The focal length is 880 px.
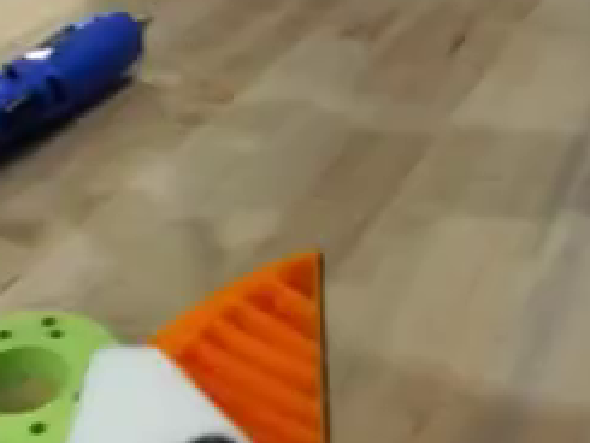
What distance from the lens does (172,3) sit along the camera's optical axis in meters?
0.725

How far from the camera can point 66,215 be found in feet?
1.594

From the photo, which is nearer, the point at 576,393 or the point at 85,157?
the point at 576,393

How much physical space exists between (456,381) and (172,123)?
0.886 feet

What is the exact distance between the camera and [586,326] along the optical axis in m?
0.425

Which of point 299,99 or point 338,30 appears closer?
point 299,99

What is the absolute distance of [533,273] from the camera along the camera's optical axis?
1.500 feet

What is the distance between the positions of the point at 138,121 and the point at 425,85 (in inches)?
8.03

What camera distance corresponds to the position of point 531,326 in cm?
42.4

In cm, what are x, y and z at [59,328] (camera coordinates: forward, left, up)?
(38.3, 10.2, -4.7)

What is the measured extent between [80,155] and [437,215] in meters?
0.216

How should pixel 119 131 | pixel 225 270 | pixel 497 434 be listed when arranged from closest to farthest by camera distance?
pixel 497 434, pixel 225 270, pixel 119 131

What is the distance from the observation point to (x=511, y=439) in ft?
1.200

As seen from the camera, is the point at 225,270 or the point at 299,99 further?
the point at 299,99

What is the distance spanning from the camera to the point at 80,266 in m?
0.450

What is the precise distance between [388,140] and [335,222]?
0.099 metres

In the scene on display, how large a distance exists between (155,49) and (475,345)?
1.186 ft

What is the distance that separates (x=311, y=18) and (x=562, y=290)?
0.355 meters

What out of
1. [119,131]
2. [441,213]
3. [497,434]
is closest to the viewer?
[497,434]

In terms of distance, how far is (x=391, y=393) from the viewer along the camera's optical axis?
38.5cm

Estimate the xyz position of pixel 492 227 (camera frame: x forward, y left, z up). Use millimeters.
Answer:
(488, -111, -4)

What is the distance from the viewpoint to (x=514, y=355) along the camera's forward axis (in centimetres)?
40.6

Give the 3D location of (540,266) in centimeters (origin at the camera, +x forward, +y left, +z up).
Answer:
(46.1, -13.1, -2.4)
